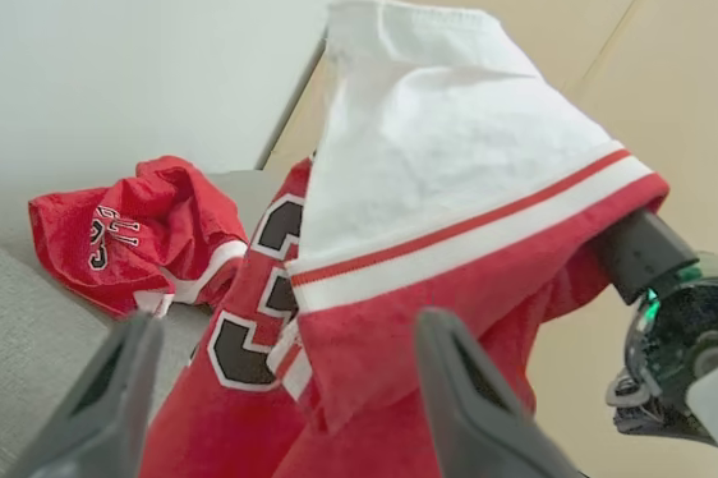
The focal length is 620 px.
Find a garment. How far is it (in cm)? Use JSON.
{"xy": [137, 242], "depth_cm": 45.3}
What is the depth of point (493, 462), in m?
0.075
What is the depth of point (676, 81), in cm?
123.1
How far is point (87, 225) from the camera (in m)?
0.456
